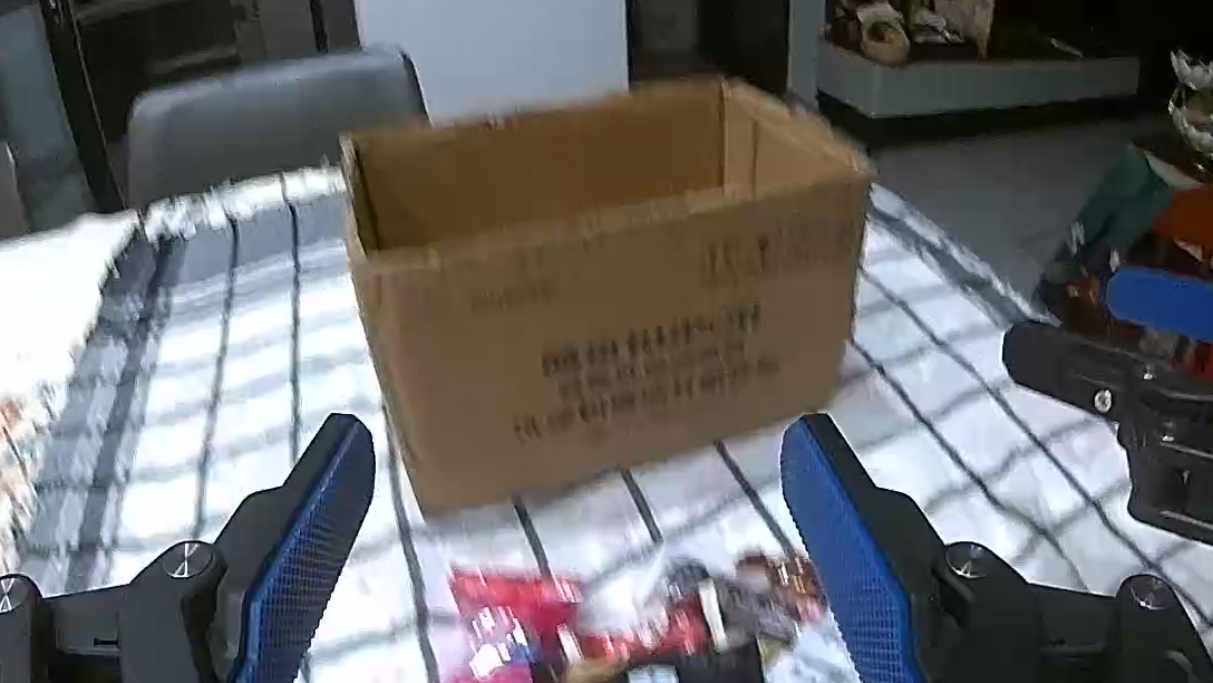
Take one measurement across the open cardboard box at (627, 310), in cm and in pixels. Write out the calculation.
True size ≈ 20.6 cm
Edge pixels: (590, 97), (654, 461)
Apparent size = sqrt((654 - 590)^2 + (461 - 97)^2) = 370 px
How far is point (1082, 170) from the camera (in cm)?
229.3
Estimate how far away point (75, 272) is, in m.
0.553
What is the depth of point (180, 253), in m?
0.576
